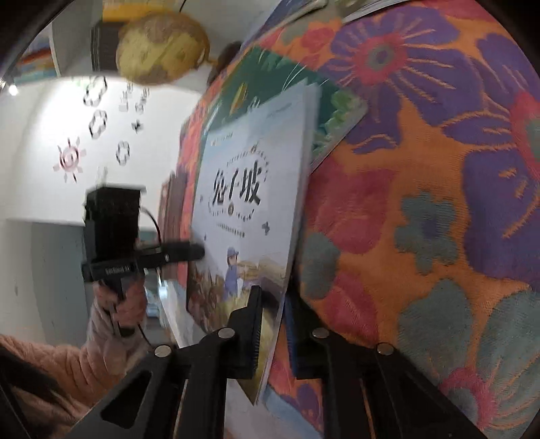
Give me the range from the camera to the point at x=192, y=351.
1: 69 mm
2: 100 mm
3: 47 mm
1
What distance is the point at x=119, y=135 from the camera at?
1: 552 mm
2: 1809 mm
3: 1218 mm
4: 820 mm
3
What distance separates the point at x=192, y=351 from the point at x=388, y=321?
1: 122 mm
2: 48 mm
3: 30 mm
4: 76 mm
4
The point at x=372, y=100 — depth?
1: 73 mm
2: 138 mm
1
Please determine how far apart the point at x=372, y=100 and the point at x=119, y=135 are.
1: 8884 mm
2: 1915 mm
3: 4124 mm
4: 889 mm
2
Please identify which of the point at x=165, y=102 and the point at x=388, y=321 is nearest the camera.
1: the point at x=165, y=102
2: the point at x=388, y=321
2
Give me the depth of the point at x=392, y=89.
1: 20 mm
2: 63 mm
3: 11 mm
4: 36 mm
2
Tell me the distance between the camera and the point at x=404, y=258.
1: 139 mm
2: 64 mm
2
